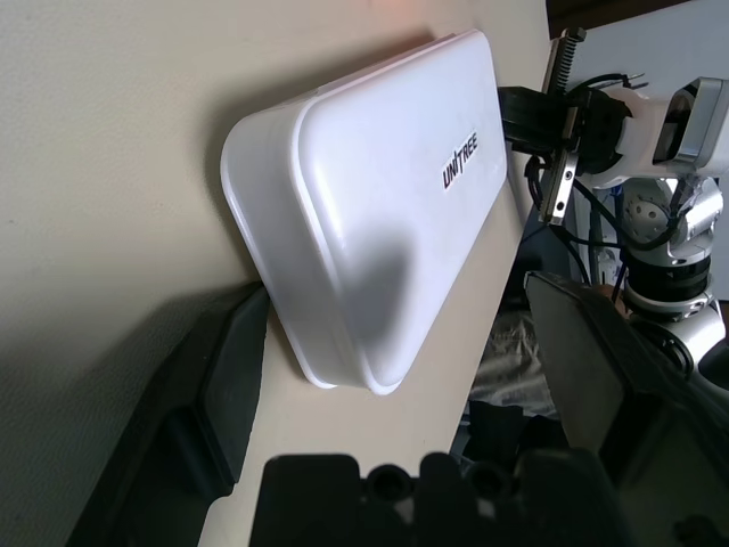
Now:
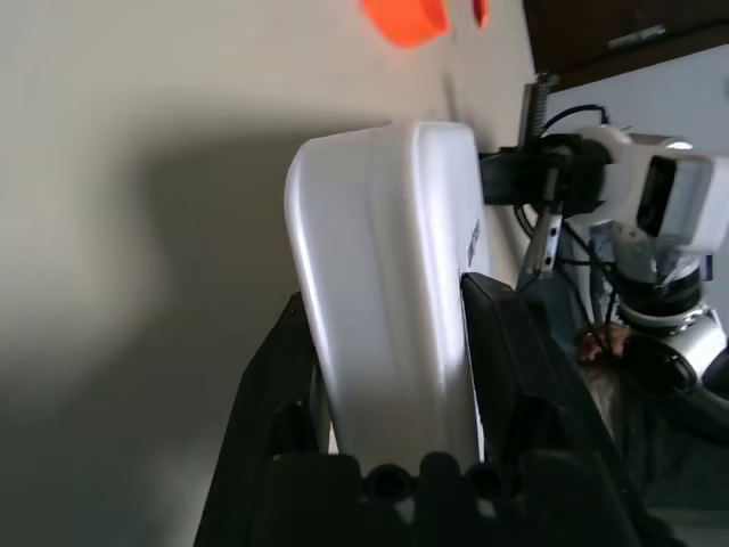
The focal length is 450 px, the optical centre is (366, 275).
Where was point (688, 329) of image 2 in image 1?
[691, 318]
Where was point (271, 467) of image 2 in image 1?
on the gripper
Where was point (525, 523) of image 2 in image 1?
on the gripper
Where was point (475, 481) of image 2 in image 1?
on the gripper
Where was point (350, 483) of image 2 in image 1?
on the gripper
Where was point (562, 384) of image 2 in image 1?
on the gripper
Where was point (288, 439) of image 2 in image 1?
on the gripper
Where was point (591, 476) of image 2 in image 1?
on the gripper
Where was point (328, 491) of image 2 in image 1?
on the gripper
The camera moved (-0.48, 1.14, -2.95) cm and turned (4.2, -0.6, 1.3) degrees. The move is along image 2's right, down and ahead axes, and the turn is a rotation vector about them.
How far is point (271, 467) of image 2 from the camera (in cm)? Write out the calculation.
Match in image 1: it moves with the camera, so can't triangulate
Depth by eye ~ 6.6 cm
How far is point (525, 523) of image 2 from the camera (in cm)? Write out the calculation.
Match in image 1: it moves with the camera, so can't triangulate
Depth by eye ~ 5.7 cm
